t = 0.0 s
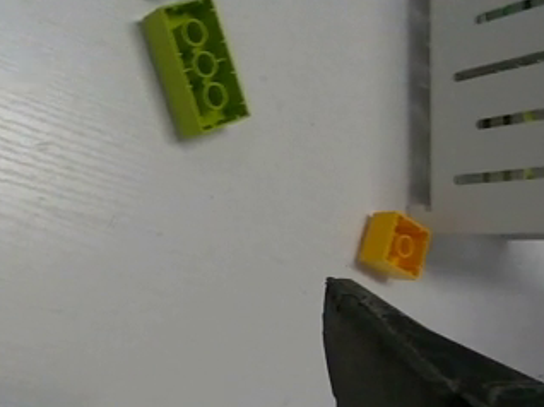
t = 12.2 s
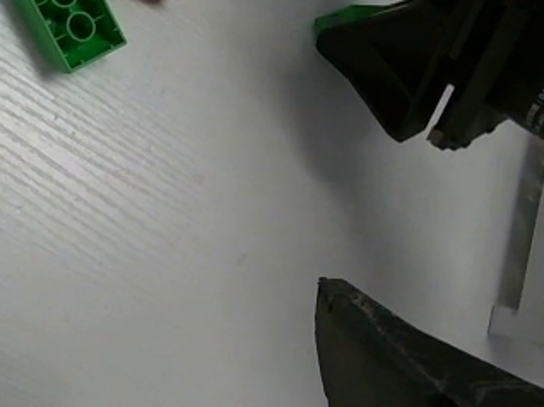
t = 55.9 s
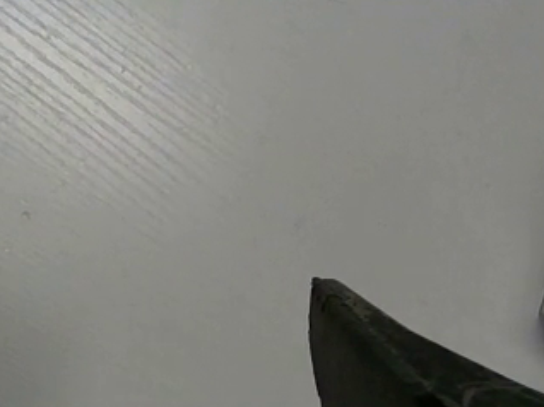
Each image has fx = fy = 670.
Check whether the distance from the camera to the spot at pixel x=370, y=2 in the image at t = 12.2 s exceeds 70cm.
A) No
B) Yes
A) No
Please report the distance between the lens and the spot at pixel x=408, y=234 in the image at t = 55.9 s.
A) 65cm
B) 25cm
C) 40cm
C) 40cm
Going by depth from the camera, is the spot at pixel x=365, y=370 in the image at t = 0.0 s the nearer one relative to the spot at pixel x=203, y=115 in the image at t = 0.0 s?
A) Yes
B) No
A) Yes
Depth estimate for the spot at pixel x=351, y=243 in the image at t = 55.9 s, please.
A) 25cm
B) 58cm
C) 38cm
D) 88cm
C) 38cm
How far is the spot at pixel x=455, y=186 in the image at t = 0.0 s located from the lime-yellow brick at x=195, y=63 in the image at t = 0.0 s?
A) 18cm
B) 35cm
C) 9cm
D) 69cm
A) 18cm
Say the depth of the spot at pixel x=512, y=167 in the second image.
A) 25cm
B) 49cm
B) 49cm
